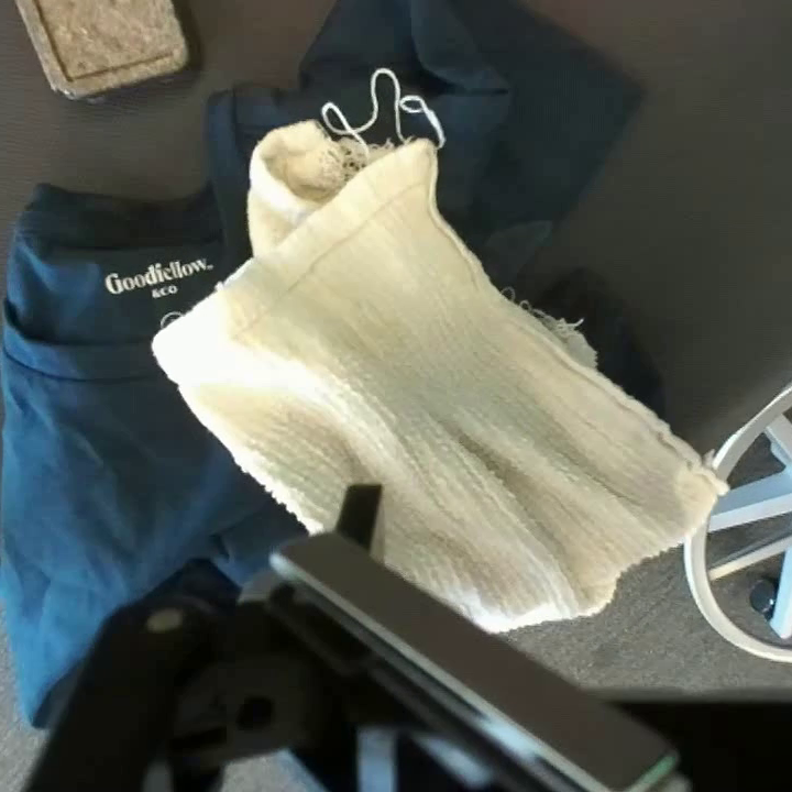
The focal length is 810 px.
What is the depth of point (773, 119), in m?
0.338
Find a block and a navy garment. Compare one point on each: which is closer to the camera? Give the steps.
Block: pixel (106, 43), depth ≈ 27.9 cm
Navy garment: pixel (118, 440), depth ≈ 31.5 cm
Compare the depths: 27.9 < 31.5
Closer: block
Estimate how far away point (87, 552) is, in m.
0.316
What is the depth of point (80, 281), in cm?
29.6
